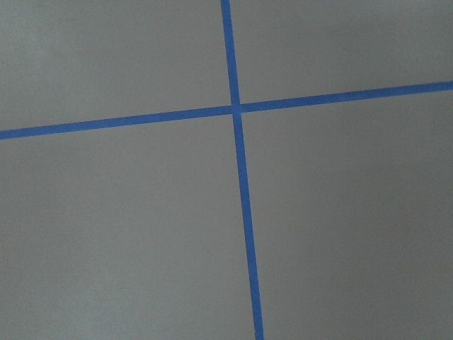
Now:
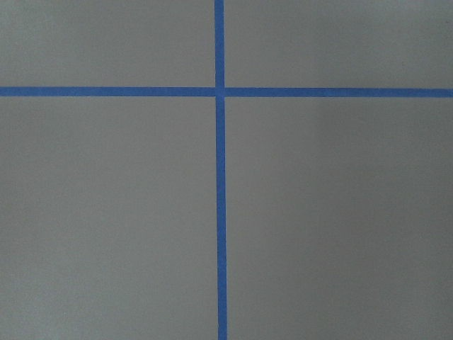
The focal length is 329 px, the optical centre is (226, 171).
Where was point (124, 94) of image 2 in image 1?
[149, 120]
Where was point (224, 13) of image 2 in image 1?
[233, 35]
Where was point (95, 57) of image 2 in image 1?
[121, 89]
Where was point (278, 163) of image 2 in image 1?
[298, 170]
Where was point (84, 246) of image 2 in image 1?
[125, 262]
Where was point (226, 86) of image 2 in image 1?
[241, 102]
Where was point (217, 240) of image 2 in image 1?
[246, 248]
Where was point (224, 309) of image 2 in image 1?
[259, 314]
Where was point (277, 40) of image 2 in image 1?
[287, 53]
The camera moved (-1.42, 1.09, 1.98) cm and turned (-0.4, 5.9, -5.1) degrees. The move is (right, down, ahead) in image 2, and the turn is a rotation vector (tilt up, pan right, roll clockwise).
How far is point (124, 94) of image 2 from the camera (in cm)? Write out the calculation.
Match in image 1: (149, 120)
Lens distortion: small
Without the rotation = (149, 120) rotated by (0.4, -5.9, 5.1) degrees = (117, 108)
Shift in y = 108 - 94 = 14 px
Pixels from centre = 108 - 171 = -63 px
Depth = (focal length * move down - pixels from centre * move ahead) / shift = (329 * 1.09 - (-63) * 1.98) / 14 = (358.61 - (-124.74)) / 14 = 483.35 / 14 = 34.5 cm
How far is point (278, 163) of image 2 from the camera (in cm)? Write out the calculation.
Match in image 1: (298, 170)
Lens distortion: small
Without the rotation = (298, 170) rotated by (0.4, -5.9, 5.1) degrees = (263, 173)
Shift in x = 263 - 278 = -15 px
Pixels from centre = 263 - 226 = 37 px
Depth = (focal length * move right - pixels from centre * move ahead) / shift = (329 * (-1.42) - 37 * 1.98) / (-15) = (-467.18 - 73.26) / (-15) = -540.44 / (-15) = 36.0 cm
